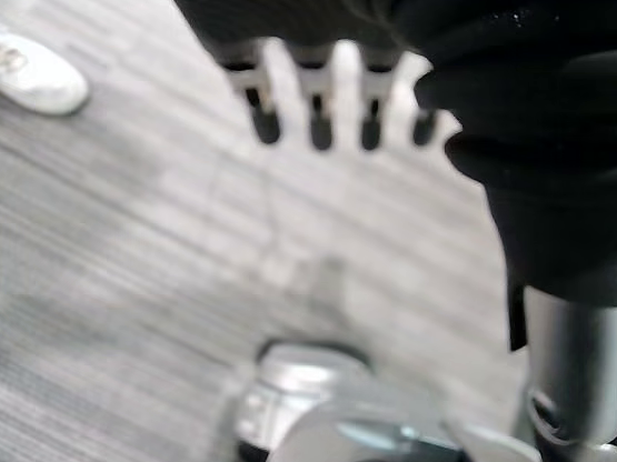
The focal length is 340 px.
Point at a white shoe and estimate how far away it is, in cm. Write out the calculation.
Position in the image: (20, 67)
Endpoints: (5, 96), (33, 41)
Apparent span = √((33 − 5)² + (96 − 41)²) = 62 px
Real span ≈ 10.7 cm
Depth = focal length × real span ÷ apparent span = 340 × 10.7 ÷ 62 = 58.7 cm
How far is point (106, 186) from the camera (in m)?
0.549
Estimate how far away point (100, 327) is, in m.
0.496
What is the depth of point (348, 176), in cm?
64.8
